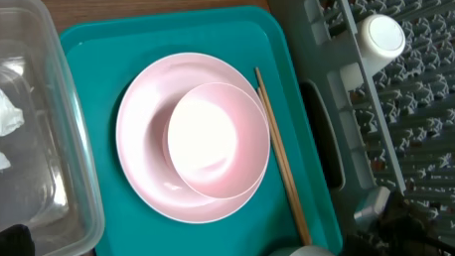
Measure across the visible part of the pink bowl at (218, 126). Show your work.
Physical span ≈ 12.2 cm
Edge pixels: (218, 82), (218, 197)
Apparent span = 197 − 82 = 115 px
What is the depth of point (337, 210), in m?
0.443
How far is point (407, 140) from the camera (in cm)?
50.8
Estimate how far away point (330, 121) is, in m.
0.418
